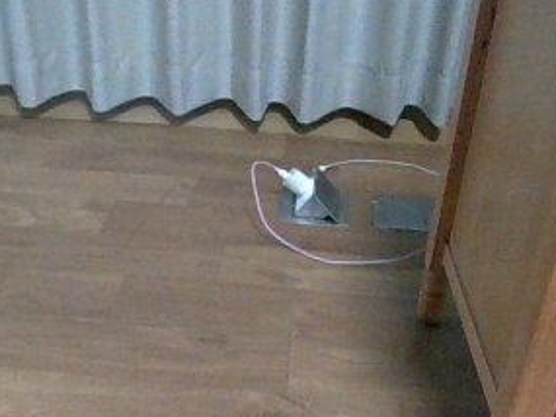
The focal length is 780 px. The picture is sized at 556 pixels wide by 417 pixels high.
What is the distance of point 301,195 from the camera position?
4.393 feet

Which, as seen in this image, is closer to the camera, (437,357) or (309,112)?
(437,357)

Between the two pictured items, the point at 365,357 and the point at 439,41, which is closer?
the point at 365,357

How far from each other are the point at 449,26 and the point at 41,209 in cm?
83.5

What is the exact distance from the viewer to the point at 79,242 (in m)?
1.19

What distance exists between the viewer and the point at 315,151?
1.56 metres

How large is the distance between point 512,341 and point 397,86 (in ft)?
3.27

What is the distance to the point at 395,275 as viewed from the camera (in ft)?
3.82

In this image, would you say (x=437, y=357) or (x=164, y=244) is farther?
(x=164, y=244)

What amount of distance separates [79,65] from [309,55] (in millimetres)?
463

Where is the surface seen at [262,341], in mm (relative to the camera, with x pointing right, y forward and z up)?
(-21, 1004, -174)

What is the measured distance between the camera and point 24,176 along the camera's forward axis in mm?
1388

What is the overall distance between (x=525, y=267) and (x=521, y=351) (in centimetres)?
7.1

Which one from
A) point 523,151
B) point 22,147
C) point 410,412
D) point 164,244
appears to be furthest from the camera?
point 22,147

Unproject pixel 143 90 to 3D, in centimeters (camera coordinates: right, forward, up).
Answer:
(-27.7, 161.8, 23.9)

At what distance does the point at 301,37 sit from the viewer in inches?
61.50

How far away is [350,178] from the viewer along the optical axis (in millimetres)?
1460

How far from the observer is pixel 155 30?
5.108 ft

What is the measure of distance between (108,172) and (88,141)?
0.15 meters

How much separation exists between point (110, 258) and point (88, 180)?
27.5cm

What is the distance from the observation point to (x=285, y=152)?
1.54 m

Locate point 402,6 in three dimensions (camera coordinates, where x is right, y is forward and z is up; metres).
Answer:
(0.232, 1.519, 0.375)

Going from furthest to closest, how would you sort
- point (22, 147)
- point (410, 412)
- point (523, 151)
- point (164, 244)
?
point (22, 147) > point (164, 244) > point (410, 412) > point (523, 151)
